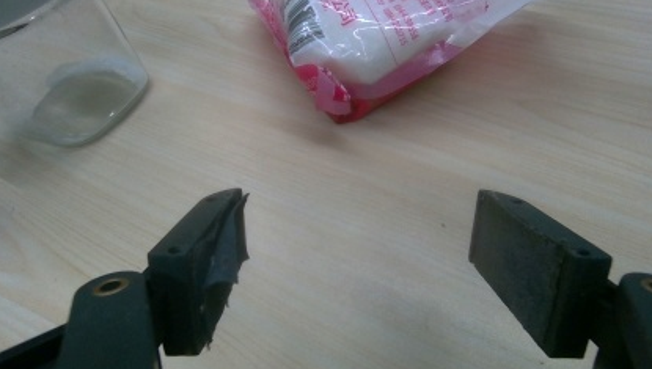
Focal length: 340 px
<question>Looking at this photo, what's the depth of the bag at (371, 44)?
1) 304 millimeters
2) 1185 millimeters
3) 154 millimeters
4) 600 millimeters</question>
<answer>3</answer>
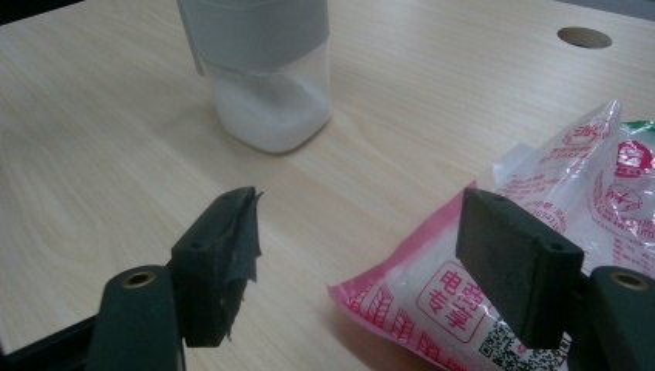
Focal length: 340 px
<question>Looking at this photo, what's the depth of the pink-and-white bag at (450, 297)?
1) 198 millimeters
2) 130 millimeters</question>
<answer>2</answer>
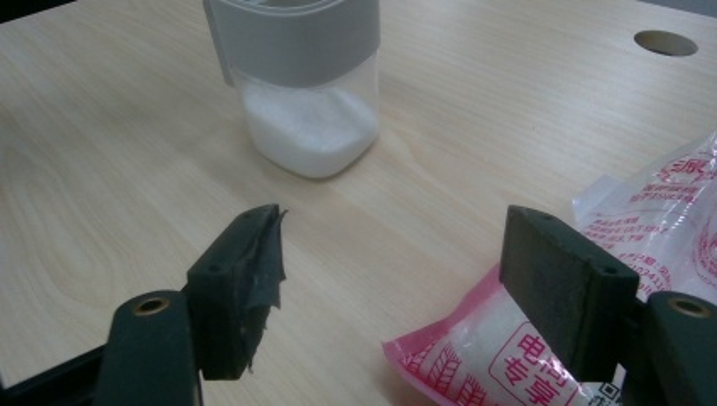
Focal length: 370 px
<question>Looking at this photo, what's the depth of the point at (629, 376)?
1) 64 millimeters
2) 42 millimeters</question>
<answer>1</answer>
